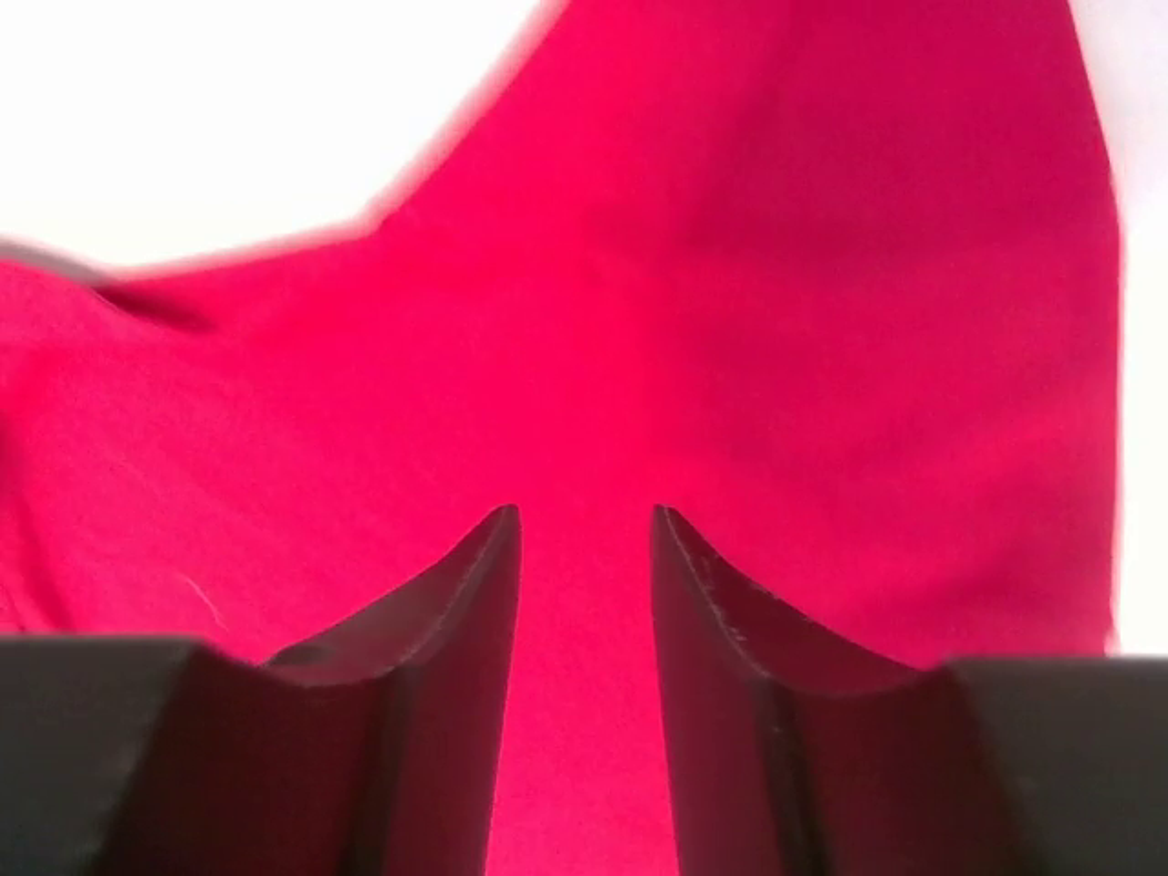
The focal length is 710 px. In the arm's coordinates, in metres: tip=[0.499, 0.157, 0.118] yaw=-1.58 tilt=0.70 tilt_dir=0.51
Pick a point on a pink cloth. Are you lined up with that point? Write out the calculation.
Pink cloth: at (730, 274)
Going straight down, the gripper lands at: (700, 419)
Error right in the image ≈ 0.009 m
Error up in the image ≈ 0.048 m
Image right, in the arm's axes = (cos(yaw), sin(yaw)) = (cos(-1.58), sin(-1.58)) = (-0.009, -1.000)
Image up, in the arm's axes = (-sin(yaw), cos(yaw)) = (1.000, -0.009)
Move = error right × image right + error up × image up = 0.009 × (-0.009, -1.000) + 0.048 × (1.000, -0.009) = (0.048, -0.009) m
Target = tip + move = (0.499, 0.157) + (0.048, -0.009) = (0.547, 0.148) m
Distance to move = √(0.048² + (-0.009)²) = 0.049 m
Lined up (within 0.02 m)? 0.049 ≥ 0.02, so no
